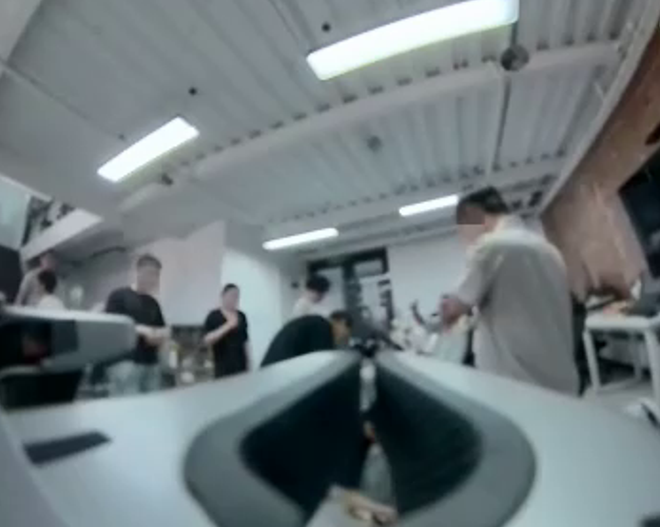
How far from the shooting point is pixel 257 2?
127.5cm

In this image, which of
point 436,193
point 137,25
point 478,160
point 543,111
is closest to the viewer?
point 137,25

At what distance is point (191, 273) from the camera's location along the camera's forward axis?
14.119ft

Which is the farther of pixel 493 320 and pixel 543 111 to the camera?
pixel 543 111

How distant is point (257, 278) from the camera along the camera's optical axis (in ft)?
15.769

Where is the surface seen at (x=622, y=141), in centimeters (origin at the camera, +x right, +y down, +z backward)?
(261.5, -98.8, -160.3)

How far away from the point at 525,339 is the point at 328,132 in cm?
210.6

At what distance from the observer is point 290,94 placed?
6.720ft

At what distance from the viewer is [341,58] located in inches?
51.96

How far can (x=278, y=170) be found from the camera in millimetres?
3163

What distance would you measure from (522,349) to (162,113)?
2890mm

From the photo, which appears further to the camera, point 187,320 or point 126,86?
point 187,320

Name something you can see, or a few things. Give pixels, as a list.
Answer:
- tan scrap [366, 507]

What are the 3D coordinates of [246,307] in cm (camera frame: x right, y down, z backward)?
(-129.4, 69.1, -445.0)

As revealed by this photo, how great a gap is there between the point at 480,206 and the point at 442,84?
1482mm

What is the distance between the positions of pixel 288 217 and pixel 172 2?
346.9cm

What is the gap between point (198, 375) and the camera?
145.68 inches

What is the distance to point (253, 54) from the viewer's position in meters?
1.651
